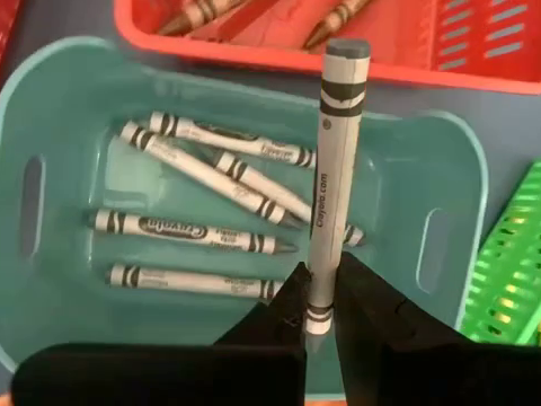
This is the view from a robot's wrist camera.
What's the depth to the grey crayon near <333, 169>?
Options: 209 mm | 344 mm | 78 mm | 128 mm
78 mm
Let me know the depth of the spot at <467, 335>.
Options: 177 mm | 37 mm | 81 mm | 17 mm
177 mm
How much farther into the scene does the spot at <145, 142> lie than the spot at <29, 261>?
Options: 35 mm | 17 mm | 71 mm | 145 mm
35 mm
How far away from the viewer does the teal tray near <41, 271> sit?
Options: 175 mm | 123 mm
123 mm
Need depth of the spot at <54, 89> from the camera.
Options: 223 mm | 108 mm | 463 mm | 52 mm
108 mm
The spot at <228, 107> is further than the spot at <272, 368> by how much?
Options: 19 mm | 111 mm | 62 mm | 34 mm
111 mm
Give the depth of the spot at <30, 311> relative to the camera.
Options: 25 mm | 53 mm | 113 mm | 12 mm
113 mm
